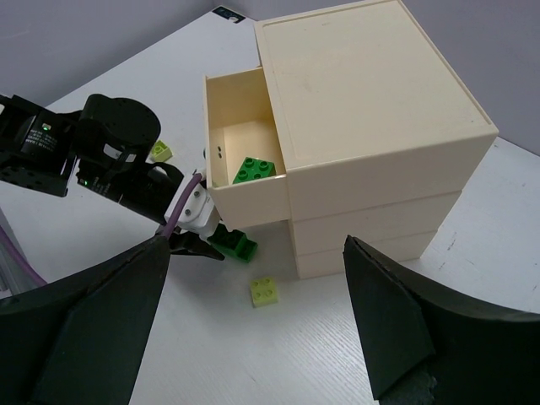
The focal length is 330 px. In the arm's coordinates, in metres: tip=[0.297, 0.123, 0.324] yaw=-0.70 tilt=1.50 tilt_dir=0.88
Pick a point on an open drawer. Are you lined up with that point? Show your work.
Open drawer: at (240, 152)
Where the gripper would land, going straight down: (291, 367)
Gap right in the image ≈ -0.044 m
Gap up in the image ≈ 0.195 m
Image right, in the arm's axes = (cos(yaw), sin(yaw)) = (cos(-0.70), sin(-0.70)) = (0.765, -0.644)
Image up, in the arm's axes = (-sin(yaw), cos(yaw)) = (0.644, 0.765)
Move = gap right · image right + gap up · image up = -0.044 · (0.765, -0.644) + 0.195 · (0.644, 0.765) = (0.092, 0.178) m
Goal = tip + move = (0.297, 0.123) + (0.092, 0.178) = (0.389, 0.301) m
Distance to move = √(0.092² + 0.178²) = 0.200 m
Lined up (within 0.02 m)? 0.200 ≥ 0.02, so no
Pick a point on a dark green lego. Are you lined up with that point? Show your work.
Dark green lego: at (234, 245)
Where the gripper would land, going straight down: (291, 367)
Gap right in the image ≈ -0.074 m
Gap up in the image ≈ 0.148 m
Image right, in the arm's axes = (cos(yaw), sin(yaw)) = (cos(-0.70), sin(-0.70)) = (0.765, -0.644)
Image up, in the arm's axes = (-sin(yaw), cos(yaw)) = (0.644, 0.765)
Move = gap right · image right + gap up · image up = -0.074 · (0.765, -0.644) + 0.148 · (0.644, 0.765) = (0.039, 0.161) m
Goal = tip + move = (0.297, 0.123) + (0.039, 0.161) = (0.336, 0.284) m
Distance to move = √(0.039² + 0.161²) = 0.166 m
Lined up (within 0.02 m)? 0.166 ≥ 0.02, so no
